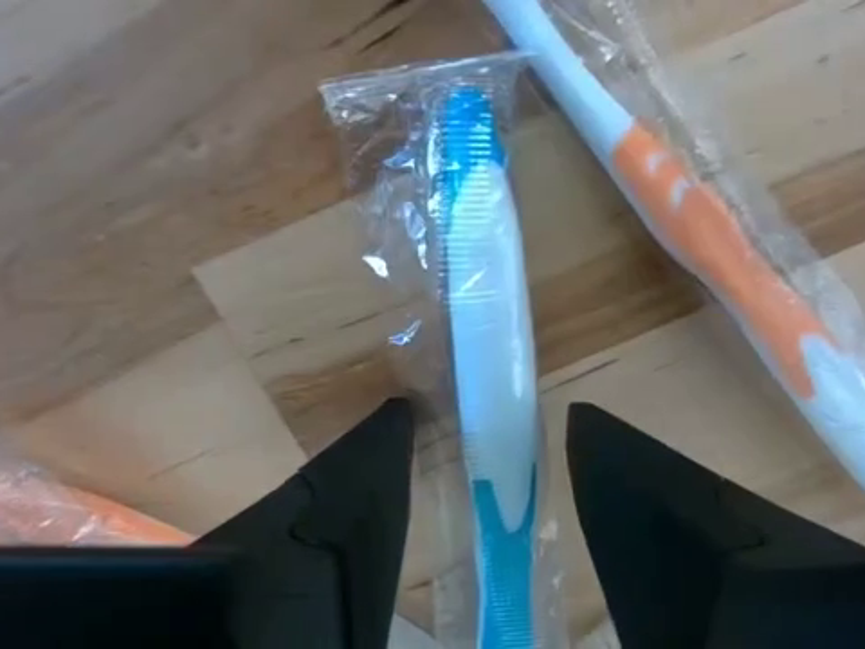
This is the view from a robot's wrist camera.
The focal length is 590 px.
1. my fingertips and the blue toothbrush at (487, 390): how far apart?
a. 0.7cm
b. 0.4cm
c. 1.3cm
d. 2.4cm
d
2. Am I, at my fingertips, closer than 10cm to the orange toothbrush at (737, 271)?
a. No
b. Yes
b
